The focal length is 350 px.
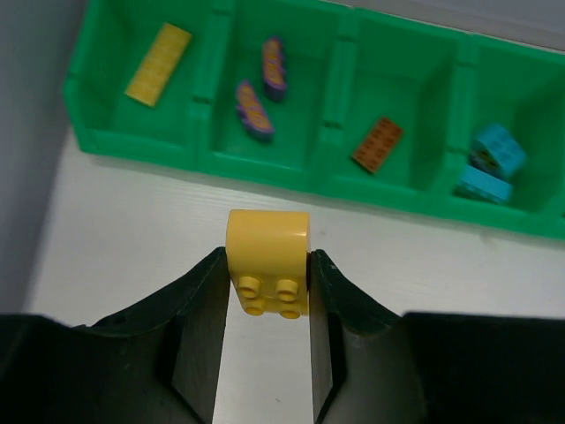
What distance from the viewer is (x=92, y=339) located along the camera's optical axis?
4.4cm

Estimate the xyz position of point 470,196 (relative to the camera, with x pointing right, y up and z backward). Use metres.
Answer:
(0.211, 0.023, -0.377)

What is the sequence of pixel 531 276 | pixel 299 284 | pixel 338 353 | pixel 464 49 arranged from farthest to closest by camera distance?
pixel 531 276 > pixel 464 49 > pixel 299 284 > pixel 338 353

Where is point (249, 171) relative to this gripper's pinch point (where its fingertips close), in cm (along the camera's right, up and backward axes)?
(-2.4, 6.3, -20.1)

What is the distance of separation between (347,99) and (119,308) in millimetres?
311

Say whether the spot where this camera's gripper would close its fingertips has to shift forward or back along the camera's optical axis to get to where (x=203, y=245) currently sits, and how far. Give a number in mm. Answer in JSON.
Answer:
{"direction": "forward", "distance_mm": 225}

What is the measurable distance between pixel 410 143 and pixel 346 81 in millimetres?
122

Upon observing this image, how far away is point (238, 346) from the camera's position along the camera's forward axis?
1.190 feet

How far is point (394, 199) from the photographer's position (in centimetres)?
35.9

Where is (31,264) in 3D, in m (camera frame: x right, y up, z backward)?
(-0.262, -0.050, -0.360)

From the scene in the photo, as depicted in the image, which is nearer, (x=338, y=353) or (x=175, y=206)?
(x=338, y=353)

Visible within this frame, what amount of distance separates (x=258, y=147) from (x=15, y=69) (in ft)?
0.80

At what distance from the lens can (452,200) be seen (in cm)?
35.3

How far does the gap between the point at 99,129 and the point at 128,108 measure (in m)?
0.04

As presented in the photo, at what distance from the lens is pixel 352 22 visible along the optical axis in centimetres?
33.4

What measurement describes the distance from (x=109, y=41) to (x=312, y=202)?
11.03 inches

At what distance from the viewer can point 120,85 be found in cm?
38.4

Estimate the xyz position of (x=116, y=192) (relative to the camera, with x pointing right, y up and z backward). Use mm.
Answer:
(-177, 28, -374)

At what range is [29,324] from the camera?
3.5 cm

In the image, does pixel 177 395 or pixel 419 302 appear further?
pixel 419 302

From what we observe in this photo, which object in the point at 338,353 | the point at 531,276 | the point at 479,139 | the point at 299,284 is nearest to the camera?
the point at 338,353

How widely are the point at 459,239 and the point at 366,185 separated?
0.464 feet

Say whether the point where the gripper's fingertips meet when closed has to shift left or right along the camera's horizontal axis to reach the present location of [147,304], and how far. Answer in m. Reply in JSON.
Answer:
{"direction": "left", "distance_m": 0.027}

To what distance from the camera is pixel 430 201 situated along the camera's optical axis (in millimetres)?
356

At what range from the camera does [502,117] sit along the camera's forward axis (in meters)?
0.41

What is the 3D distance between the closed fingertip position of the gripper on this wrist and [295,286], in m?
0.02

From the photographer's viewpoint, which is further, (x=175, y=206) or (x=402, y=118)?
(x=402, y=118)
